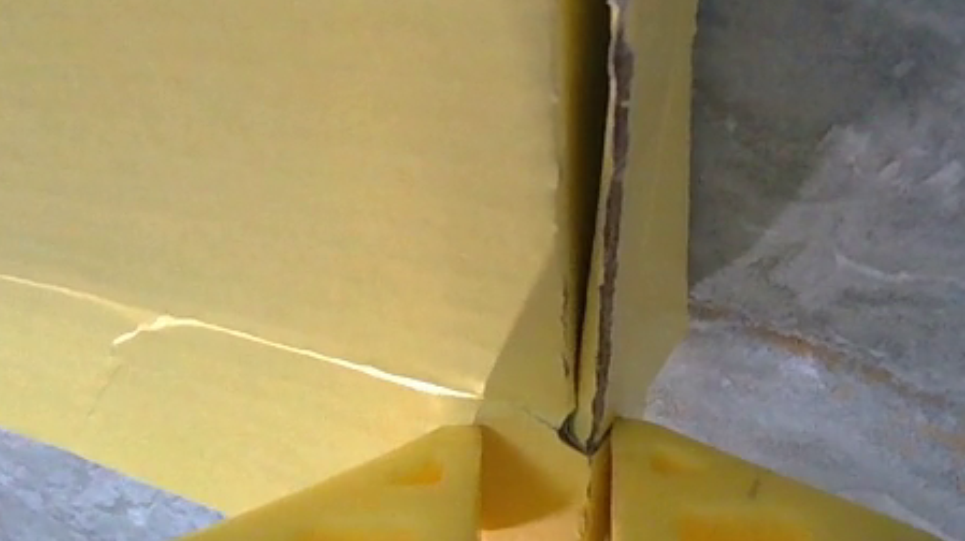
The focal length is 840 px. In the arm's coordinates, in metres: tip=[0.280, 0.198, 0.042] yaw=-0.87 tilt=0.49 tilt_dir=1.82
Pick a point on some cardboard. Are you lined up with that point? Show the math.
Cardboard: pixel (265, 166)
Spot straight below the gripper: (547, 468)
Offset right in the picture: about -0.033 m
Offset up in the picture: about 0.033 m
Picture right, in the arm's axes = (cos(yaw), sin(yaw)) = (cos(-0.87), sin(-0.87)) = (0.645, -0.764)
Picture up, in the arm's axes = (-sin(yaw), cos(yaw)) = (0.764, 0.645)
Move = offset right * picture right + offset up * picture up = -0.033 * (0.645, -0.764) + 0.033 * (0.764, 0.645) = (0.004, 0.046) m
Goal = tip + move = (0.280, 0.198) + (0.004, 0.046) = (0.284, 0.244) m
Length of the move = sqrt(0.004^2 + 0.046^2) = 0.046 m
Lined up (within 0.02 m)? 0.046 >= 0.02, so no
